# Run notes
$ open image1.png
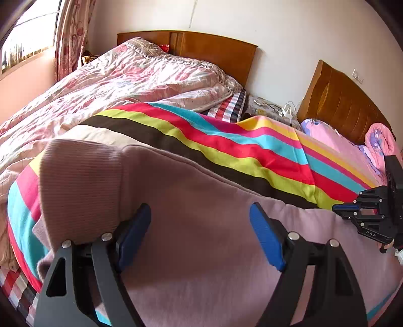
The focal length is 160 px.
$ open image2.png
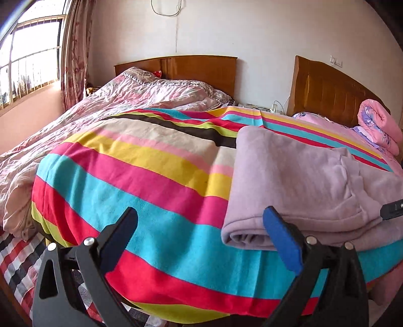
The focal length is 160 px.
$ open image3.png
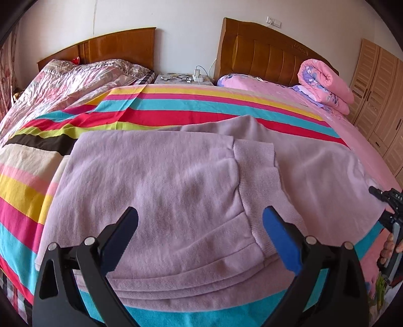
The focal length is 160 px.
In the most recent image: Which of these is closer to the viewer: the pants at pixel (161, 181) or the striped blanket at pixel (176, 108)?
The closer one is the pants.
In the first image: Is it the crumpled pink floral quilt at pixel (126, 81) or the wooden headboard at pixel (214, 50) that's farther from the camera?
The wooden headboard lies farther out.
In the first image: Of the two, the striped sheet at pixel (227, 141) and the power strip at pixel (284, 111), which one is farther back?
The power strip, I'd say.
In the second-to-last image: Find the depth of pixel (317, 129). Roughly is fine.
It's about 451 mm away.
